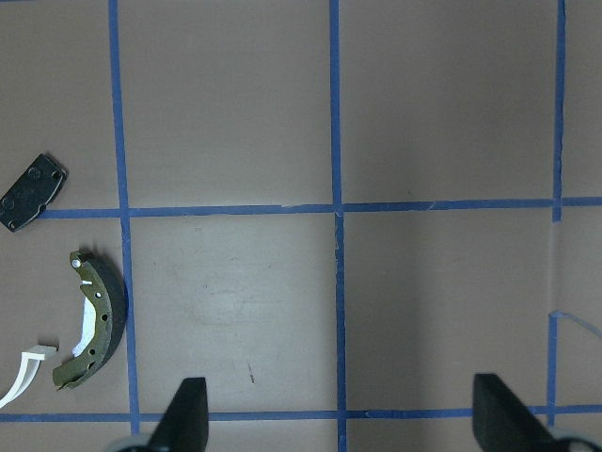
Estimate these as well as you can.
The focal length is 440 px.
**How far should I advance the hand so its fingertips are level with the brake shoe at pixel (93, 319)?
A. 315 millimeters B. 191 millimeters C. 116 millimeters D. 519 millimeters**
A

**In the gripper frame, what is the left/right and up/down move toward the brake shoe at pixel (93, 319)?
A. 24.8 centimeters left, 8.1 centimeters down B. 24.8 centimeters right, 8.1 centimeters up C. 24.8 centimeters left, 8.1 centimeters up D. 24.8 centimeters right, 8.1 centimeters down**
A

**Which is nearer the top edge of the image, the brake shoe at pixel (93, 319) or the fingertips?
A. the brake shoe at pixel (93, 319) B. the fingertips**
A

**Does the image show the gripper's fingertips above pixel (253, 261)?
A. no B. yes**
A

